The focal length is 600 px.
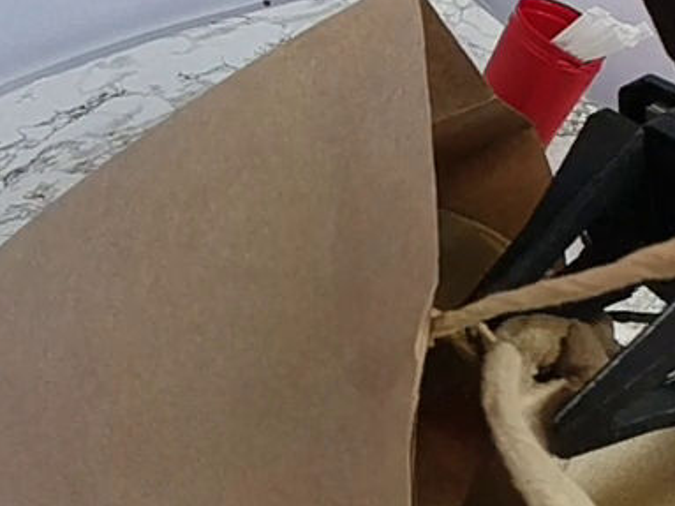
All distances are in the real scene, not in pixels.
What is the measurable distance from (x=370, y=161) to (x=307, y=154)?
0.066 feet

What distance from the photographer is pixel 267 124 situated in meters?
0.160

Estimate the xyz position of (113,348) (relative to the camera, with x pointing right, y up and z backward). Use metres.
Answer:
(-0.068, -0.028, -0.169)

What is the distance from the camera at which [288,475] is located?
0.382 ft

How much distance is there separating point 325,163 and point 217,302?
0.043 meters

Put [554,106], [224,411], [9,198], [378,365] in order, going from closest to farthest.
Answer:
[378,365] < [224,411] < [9,198] < [554,106]

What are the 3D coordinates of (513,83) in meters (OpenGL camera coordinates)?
(0.176, 0.174, -0.570)

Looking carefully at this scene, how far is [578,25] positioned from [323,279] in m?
0.461

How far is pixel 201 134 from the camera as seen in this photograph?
0.581 ft

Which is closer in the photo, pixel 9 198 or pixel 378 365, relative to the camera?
pixel 378 365

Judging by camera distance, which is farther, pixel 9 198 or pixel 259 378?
pixel 9 198

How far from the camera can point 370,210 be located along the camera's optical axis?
0.418ft

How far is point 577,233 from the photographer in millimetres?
156

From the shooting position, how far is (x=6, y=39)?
0.544 metres

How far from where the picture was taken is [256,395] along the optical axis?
0.129 m

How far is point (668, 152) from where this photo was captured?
0.149m

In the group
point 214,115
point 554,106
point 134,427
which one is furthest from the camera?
point 554,106

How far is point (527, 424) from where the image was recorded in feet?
0.396

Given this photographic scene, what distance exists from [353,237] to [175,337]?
2.29 inches

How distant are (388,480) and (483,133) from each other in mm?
121

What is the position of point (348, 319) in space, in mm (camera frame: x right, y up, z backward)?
(2, -14, -120)

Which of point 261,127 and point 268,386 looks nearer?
point 268,386

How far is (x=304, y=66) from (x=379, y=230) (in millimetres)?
63
